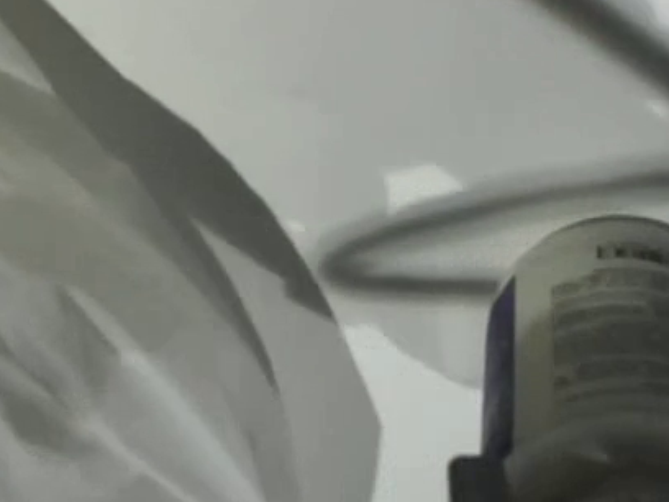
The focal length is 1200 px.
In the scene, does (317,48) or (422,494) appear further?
(422,494)

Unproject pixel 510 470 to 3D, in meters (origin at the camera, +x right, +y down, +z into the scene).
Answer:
(0.025, 0.031, 0.166)

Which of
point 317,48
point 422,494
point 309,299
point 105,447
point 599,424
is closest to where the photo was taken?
point 599,424

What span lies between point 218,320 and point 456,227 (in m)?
0.05

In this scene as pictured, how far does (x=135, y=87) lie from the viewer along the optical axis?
0.23m

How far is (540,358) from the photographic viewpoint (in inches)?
7.16

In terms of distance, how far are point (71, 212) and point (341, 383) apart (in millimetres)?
80

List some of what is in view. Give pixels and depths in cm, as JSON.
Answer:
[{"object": "white pill bottle", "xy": [635, 346], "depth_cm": 17.6}]

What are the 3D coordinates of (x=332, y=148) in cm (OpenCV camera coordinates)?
(0.0, -1.9, 22.5)

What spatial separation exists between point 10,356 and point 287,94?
70 mm

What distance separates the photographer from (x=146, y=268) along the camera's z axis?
20.7cm

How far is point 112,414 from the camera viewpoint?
194 mm

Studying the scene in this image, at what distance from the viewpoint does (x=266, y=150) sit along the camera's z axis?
22.9 centimetres

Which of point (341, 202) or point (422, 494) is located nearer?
point (341, 202)

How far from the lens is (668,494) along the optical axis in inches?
6.04

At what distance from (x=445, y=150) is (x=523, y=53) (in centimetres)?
2.4

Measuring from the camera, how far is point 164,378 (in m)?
0.20

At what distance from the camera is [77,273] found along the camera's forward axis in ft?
0.62
